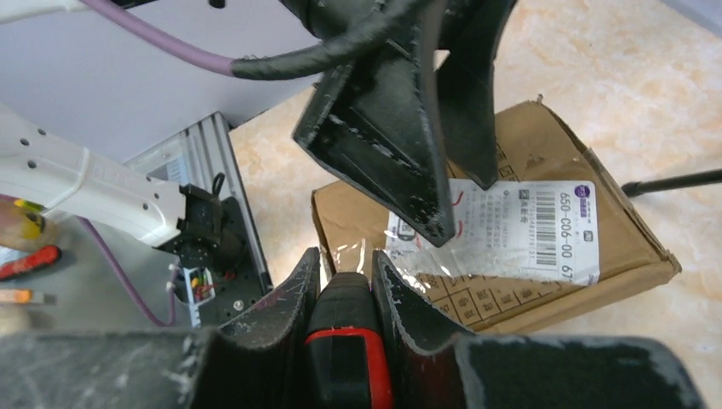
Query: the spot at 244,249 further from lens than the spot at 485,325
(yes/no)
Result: yes
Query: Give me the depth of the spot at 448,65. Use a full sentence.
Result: The range from the camera to the spot at 448,65 is 0.234 m.
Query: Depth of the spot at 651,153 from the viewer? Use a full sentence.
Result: The spot at 651,153 appears at a camera distance of 0.456 m.
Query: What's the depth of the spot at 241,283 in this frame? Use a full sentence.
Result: The spot at 241,283 lies at roughly 0.534 m from the camera.
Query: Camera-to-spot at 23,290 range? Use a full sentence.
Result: The spot at 23,290 appears at a camera distance of 0.640 m.
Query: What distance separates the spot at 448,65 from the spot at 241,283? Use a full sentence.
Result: distance from the spot at 448,65 to the spot at 241,283 is roughly 0.428 m
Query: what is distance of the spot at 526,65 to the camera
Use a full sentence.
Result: The scene depth at the spot at 526,65 is 0.564 m.
